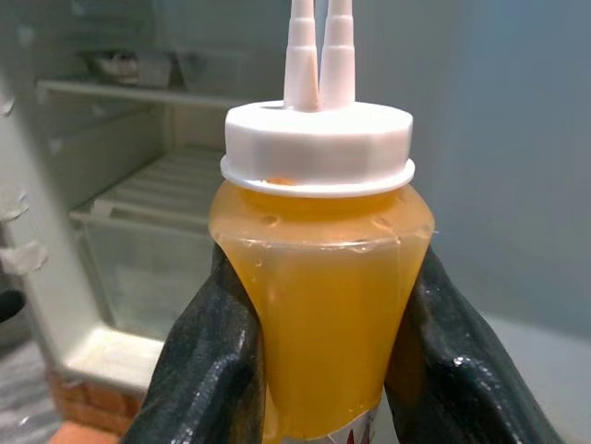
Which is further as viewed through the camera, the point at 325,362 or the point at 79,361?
the point at 79,361

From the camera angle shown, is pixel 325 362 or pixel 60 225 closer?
pixel 325 362

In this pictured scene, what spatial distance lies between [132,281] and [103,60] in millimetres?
318

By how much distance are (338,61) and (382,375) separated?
0.189ft

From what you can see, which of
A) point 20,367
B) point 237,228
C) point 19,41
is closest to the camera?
point 237,228

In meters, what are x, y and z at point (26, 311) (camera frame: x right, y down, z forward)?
(-0.361, 0.124, 0.501)

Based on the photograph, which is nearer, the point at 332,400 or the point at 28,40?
the point at 332,400

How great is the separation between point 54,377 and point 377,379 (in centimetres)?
69.5

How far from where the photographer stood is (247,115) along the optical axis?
0.06 metres

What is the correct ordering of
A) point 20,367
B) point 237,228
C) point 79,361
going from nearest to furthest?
point 237,228 → point 79,361 → point 20,367

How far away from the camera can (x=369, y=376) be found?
0.07 meters

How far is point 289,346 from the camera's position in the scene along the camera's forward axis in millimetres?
63

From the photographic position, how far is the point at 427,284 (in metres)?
0.06

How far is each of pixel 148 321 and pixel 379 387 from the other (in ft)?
2.05

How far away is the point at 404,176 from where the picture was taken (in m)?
0.07

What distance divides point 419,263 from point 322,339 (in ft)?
0.07

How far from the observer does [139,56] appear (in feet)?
1.40

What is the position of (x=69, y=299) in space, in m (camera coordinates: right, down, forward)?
(-0.330, 0.118, 0.545)

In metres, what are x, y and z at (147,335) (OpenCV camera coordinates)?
(-0.252, 0.199, 0.638)

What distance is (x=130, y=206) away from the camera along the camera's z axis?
1.665 feet

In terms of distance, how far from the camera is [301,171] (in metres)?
0.06

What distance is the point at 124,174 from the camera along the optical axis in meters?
0.61
